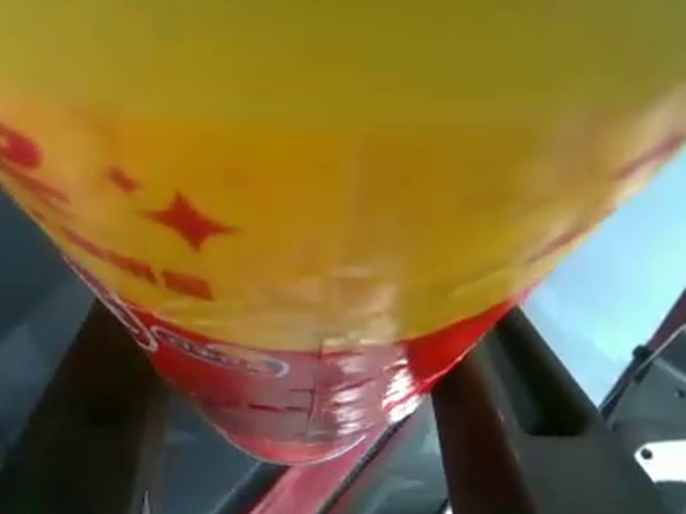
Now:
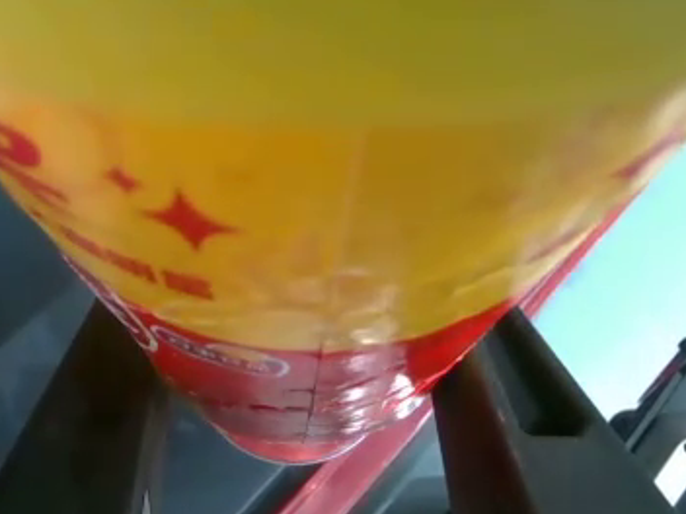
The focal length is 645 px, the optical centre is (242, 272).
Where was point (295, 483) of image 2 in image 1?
[271, 480]
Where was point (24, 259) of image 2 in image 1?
[10, 270]
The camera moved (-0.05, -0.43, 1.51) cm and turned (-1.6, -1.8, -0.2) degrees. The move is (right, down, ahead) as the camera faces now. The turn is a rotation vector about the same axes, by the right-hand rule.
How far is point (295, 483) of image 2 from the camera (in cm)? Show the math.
Same point in image 1: (271, 480)
Lens distortion: small
Without the rotation = (271, 480) rotated by (1.6, 1.8, 0.2) degrees = (290, 461)
Disparity in y = 461 − 483 = -22 px
Pixels from centre = 461 − 272 = 189 px
Depth = (focal length × move down − pixels from centre × move ahead) / disparity = (645 × (-0.43) − 189 × 1.51) / (-22) = (-277.35 − 285.39) / (-22) = -562.74 / (-22) = 25.6 cm
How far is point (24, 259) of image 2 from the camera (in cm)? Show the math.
Same point in image 1: (10, 270)
Lens distortion: small
Without the rotation = (10, 270) rotated by (1.6, 1.8, 0.2) degrees = (33, 251)
Disparity in x = 33 − 24 = 9 px, too small to triangulate
Depth ≈ 29.7 cm
